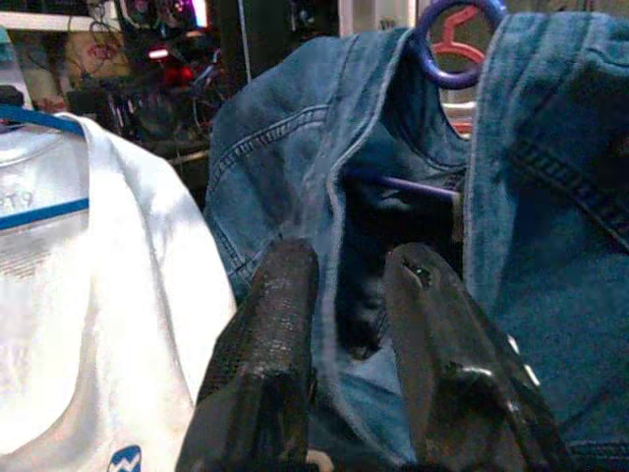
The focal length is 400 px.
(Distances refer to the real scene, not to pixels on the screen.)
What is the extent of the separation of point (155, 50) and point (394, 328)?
3.864 feet

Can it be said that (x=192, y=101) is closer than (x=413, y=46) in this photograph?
No

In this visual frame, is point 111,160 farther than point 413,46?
Yes

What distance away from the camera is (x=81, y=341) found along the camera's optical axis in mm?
263

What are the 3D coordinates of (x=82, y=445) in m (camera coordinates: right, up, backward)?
(-0.157, -0.138, -0.258)

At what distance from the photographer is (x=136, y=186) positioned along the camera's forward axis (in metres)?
0.308

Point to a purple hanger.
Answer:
[446,54]

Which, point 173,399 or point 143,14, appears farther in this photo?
point 143,14

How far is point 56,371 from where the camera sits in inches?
10.21

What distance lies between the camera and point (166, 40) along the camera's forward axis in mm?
1059

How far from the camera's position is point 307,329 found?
70mm

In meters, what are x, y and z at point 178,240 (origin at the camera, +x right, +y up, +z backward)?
(-0.113, -0.004, -0.317)

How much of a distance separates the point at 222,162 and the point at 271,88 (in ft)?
0.255

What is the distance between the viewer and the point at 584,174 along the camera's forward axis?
16.7 centimetres

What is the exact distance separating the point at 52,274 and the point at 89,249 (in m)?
0.029

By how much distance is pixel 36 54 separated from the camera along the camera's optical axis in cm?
107.5

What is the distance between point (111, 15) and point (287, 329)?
49.91 inches

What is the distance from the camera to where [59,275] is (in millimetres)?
272
